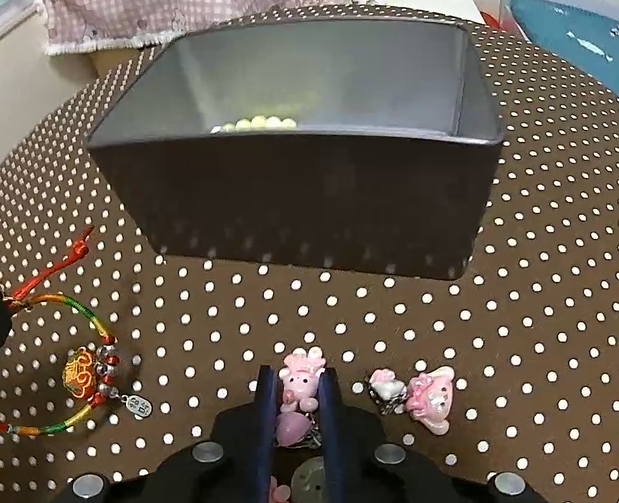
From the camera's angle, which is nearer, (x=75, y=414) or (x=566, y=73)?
(x=75, y=414)

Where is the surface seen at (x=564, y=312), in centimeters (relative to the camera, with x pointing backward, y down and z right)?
(-13.3, 2.3, 10.4)

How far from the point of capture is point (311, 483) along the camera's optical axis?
0.10 metres

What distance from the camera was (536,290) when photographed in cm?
14.1

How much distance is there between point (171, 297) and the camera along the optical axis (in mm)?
161

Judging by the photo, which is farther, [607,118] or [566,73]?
[566,73]

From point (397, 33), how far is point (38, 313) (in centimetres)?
22.3

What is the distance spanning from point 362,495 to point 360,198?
3.39 inches

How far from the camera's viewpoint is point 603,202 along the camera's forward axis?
16.2cm

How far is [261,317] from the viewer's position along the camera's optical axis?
5.93 inches

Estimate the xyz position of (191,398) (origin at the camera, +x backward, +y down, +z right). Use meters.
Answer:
(-0.134, 0.054, -0.044)

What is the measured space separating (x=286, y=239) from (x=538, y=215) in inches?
4.68

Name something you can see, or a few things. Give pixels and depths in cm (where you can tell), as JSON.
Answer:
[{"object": "round brown polka-dot table", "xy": [581, 313], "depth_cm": 13.1}, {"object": "pearl bracelet", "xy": [258, 124]}, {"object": "grey metal box", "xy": [315, 199], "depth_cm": 12.7}]

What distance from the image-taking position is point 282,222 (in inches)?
5.51

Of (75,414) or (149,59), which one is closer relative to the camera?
(75,414)

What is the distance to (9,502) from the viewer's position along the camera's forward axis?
0.351ft

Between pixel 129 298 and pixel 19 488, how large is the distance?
0.349ft

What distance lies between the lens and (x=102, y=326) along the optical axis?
151 mm
